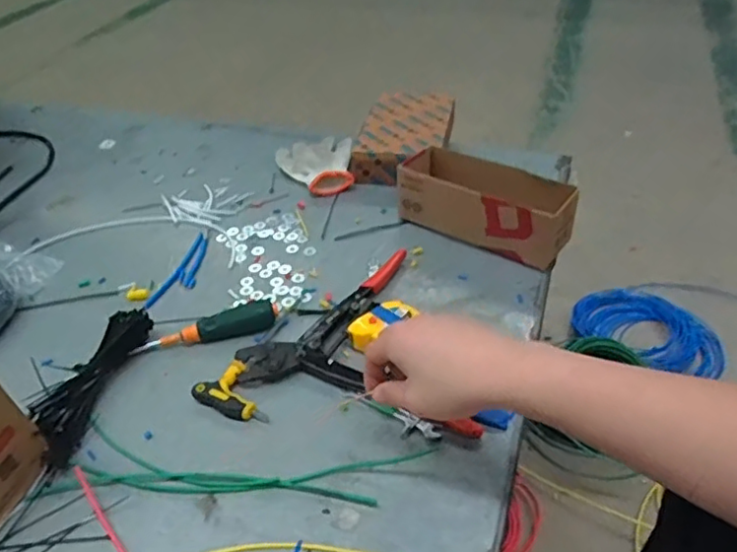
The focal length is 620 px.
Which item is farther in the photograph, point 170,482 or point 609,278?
point 609,278

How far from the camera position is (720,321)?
140.1cm

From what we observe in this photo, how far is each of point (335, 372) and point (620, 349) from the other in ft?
2.22

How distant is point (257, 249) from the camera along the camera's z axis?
865 mm

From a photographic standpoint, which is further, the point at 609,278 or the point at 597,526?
the point at 609,278

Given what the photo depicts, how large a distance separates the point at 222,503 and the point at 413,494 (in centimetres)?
17.2

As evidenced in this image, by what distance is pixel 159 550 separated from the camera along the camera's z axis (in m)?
0.52

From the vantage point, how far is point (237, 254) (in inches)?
33.96

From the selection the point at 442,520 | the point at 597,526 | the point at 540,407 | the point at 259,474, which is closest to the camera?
the point at 540,407

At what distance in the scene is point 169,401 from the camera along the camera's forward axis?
66.1 cm

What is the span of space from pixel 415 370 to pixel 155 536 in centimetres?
27.2

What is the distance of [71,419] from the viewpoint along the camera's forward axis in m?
0.64

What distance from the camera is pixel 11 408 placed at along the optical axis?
54.9 centimetres

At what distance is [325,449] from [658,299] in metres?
1.07

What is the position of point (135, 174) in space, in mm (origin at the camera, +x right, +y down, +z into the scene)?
(-399, -173, 1061)

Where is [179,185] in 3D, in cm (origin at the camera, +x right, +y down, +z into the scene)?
(-31.0, -14.8, 101.8)

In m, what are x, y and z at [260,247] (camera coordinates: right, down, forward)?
(-0.151, -0.039, 0.869)

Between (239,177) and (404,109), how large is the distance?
1.008ft

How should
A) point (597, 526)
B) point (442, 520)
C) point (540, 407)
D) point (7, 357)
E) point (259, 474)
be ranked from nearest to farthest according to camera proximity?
point (540, 407), point (442, 520), point (259, 474), point (7, 357), point (597, 526)

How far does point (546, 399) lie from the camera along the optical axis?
17.49 inches

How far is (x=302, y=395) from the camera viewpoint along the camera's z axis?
64.7 cm

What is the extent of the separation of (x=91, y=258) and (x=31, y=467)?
0.37 meters

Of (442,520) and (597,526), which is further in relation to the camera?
(597,526)
